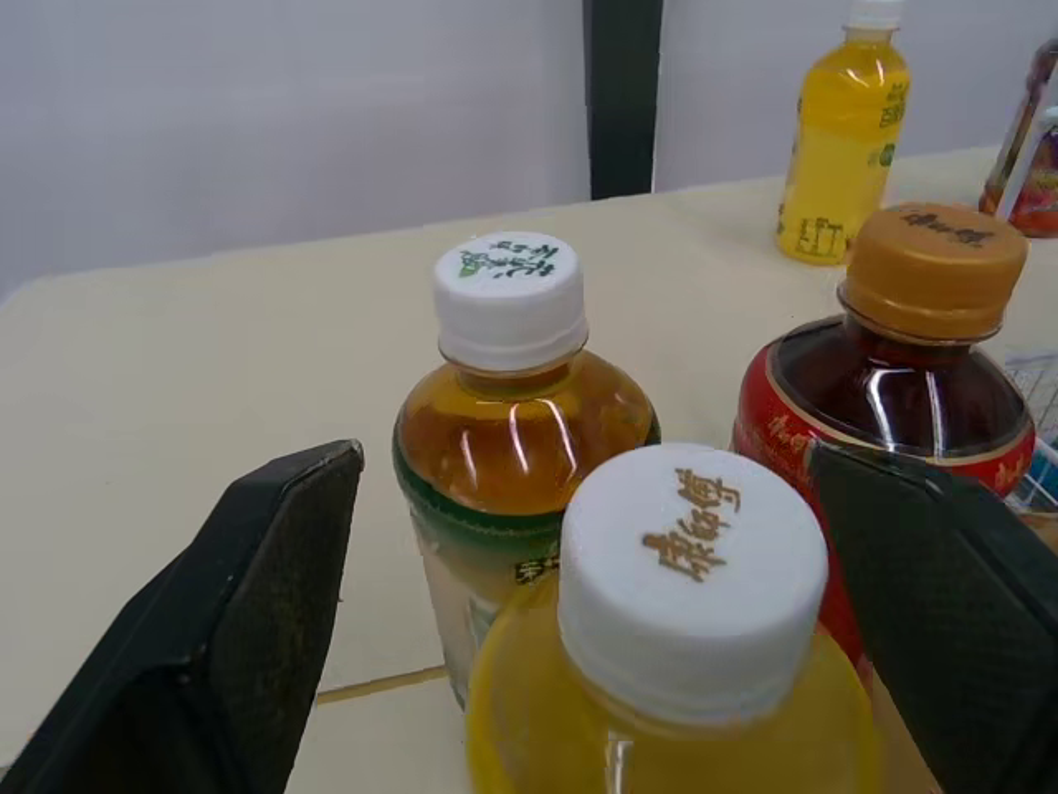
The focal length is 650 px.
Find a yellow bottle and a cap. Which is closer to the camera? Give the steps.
Yellow bottle: pixel (853, 95), depth: about 37.5 cm
Cap: pixel (691, 574), depth: about 6.6 cm
Depths: 6.6 < 37.5
Closer: cap
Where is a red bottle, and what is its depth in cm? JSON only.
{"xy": [886, 376], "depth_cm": 13.3}
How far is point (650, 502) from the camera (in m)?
0.07
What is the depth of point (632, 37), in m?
0.60
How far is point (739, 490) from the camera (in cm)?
7.4
